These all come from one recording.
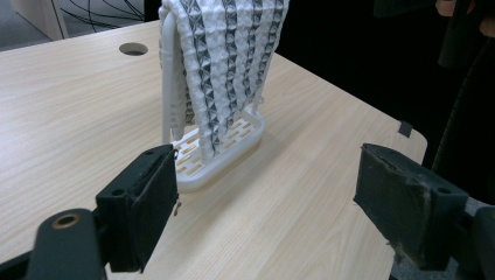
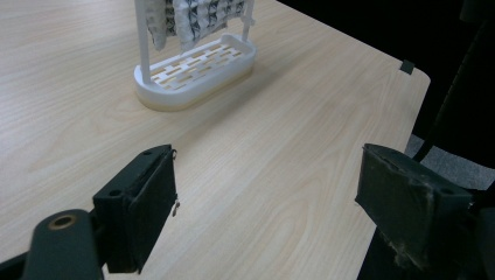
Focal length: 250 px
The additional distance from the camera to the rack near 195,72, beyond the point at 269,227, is 9.4 cm.
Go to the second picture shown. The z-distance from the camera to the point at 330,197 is 23.1 cm.
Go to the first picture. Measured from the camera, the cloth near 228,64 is 20.0 cm away.
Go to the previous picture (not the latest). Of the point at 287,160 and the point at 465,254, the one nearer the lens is the point at 465,254.
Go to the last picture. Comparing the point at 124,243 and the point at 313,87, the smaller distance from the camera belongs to the point at 124,243.
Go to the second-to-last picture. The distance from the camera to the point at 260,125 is 35.5 cm.
